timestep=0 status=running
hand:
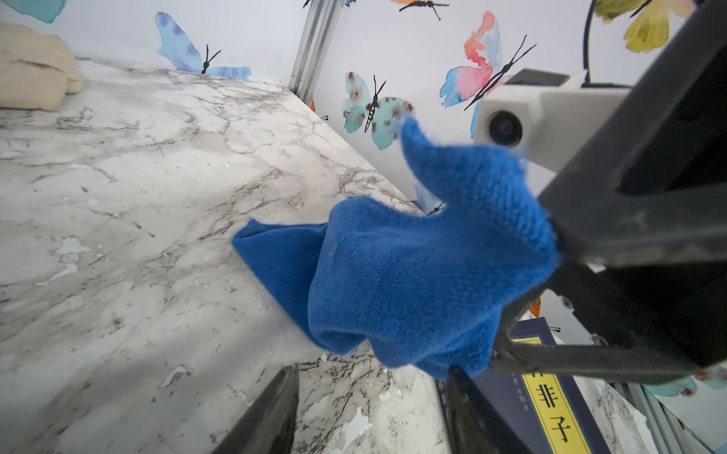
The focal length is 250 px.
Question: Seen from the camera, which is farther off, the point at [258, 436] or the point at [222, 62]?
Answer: The point at [222, 62]

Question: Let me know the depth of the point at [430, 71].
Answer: 39.4 centimetres

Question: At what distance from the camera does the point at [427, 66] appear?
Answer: 39.4 centimetres

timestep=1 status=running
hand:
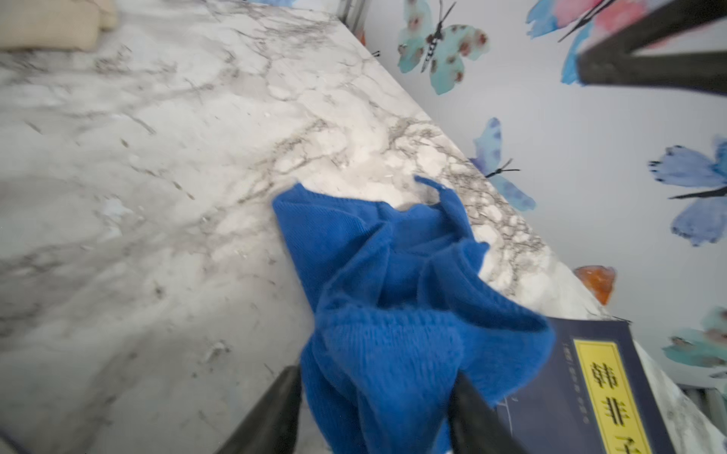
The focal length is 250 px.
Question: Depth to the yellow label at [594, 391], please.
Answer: 19.3 centimetres

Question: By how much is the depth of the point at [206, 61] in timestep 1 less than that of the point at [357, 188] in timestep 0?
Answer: 12.7 centimetres

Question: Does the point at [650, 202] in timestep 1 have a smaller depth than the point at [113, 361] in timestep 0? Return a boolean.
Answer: False

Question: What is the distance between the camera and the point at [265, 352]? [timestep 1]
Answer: 13.2 centimetres

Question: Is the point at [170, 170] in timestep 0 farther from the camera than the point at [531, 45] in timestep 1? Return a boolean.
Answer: False

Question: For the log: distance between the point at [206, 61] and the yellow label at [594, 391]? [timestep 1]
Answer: 39.4 centimetres

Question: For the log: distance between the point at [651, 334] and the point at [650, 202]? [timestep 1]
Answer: 16.8 centimetres

